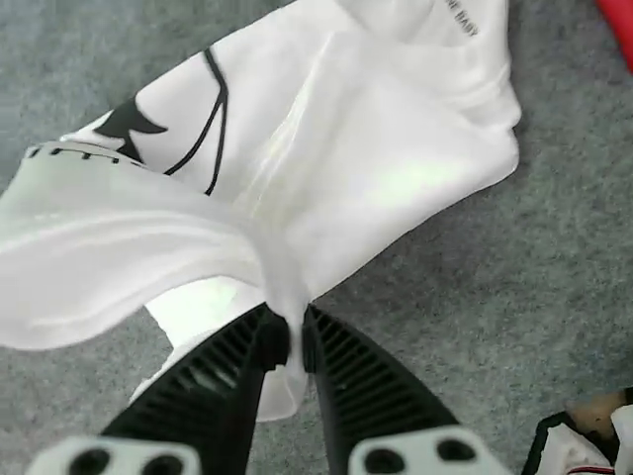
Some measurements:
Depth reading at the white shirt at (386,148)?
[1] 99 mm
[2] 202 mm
2
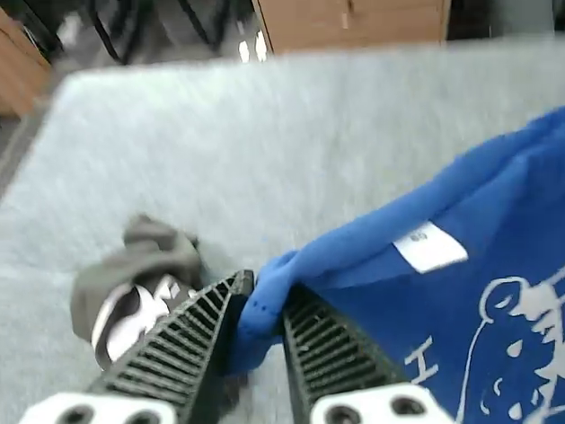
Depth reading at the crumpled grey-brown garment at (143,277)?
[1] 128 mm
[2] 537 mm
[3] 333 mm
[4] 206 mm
3
